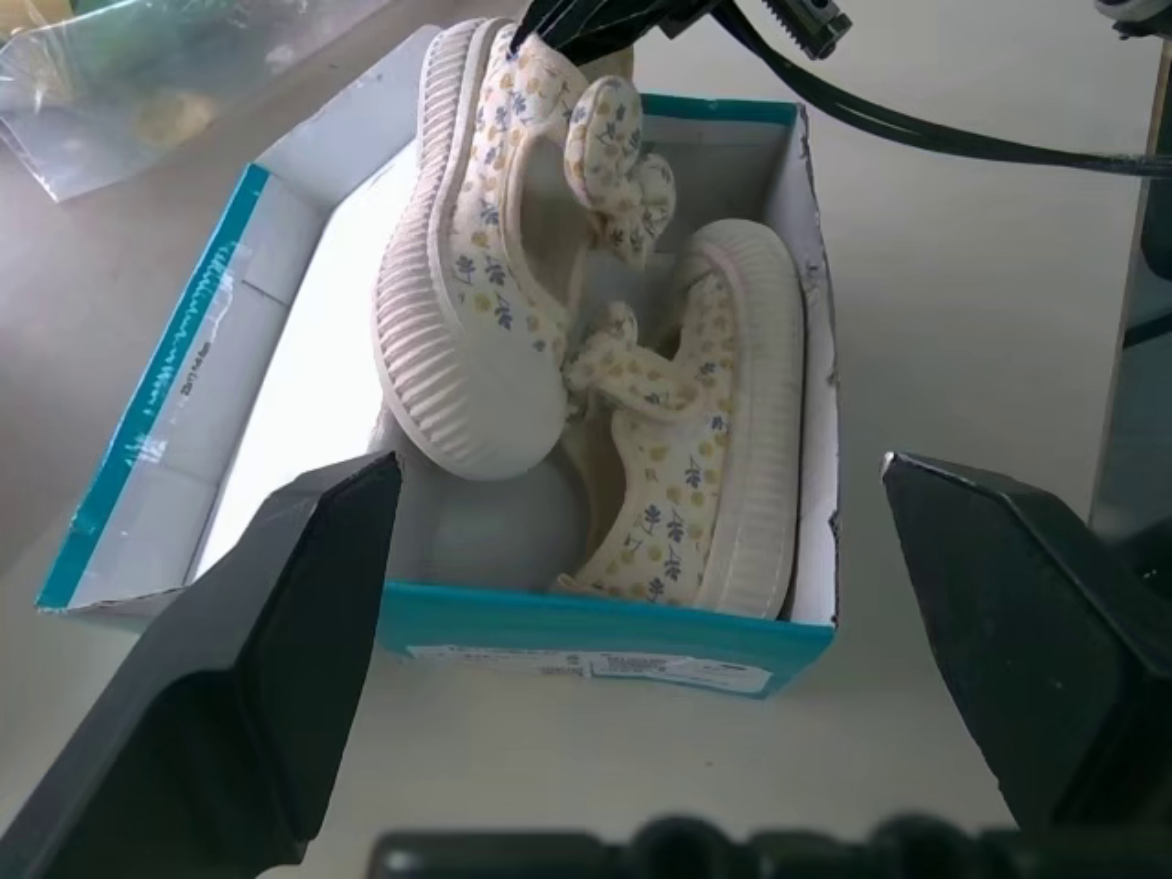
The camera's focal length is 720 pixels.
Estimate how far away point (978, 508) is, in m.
0.079
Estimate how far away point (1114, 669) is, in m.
0.060
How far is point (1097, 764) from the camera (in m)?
0.062
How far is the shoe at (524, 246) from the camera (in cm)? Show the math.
Physical size ≈ 12.3 cm
Endpoints: (474, 479), (565, 59)
Apparent size = sqrt((565 - 474)^2 + (479 - 59)^2) = 430 px
Distance from the camera = focal length * physical size / apparent size = 720 * 12.3 / 430 = 20.6 cm
